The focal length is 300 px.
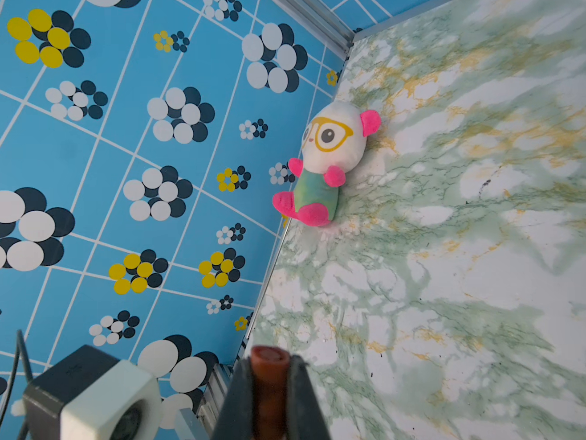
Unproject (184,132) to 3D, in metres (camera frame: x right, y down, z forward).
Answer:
(-0.200, -0.152, 0.524)

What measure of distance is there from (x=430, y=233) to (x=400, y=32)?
33.5 cm

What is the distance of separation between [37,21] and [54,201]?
0.25 meters

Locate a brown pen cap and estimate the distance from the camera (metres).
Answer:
(267, 388), 0.084 metres

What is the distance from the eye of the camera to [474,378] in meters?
0.30

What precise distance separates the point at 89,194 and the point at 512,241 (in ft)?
1.86

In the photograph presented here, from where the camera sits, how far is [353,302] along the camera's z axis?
0.42 m

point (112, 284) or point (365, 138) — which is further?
point (112, 284)

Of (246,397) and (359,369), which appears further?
(359,369)

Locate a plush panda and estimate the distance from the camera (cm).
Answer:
(325,161), 45.4 cm

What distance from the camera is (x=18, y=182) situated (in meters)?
0.41

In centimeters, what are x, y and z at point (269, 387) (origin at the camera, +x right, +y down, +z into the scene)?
(-0.7, 4.3, 8.4)

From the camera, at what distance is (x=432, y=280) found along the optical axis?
0.35 m

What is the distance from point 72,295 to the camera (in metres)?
0.48

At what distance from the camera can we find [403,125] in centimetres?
44.1

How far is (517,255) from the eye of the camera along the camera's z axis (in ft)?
0.97

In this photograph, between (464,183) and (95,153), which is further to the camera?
(95,153)

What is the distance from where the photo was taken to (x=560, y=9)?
12.81 inches

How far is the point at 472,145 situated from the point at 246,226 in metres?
0.42
